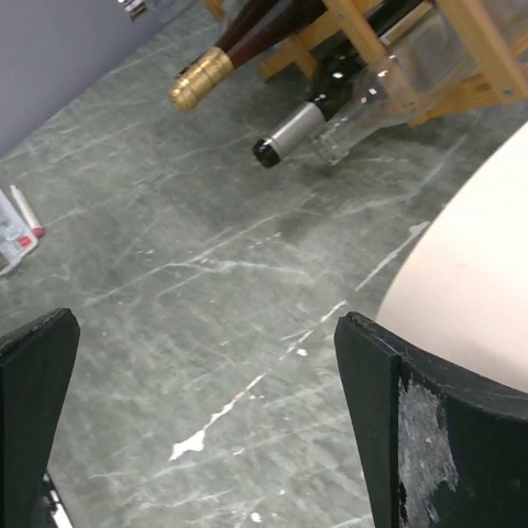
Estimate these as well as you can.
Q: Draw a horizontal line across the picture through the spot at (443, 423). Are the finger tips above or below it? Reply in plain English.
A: In the picture, the finger tips are above the spot at (443, 423).
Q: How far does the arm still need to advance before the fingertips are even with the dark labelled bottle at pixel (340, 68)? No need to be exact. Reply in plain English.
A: Estimated 13 in.
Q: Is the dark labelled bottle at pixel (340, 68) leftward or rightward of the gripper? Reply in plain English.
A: Right, as far as I can tell.
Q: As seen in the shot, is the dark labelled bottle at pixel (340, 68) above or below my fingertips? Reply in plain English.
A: The dark labelled bottle at pixel (340, 68) appears above the fingertips in the shot.
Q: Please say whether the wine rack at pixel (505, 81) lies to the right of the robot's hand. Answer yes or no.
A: yes
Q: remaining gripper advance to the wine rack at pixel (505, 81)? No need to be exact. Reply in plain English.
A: Around 8 in to go.
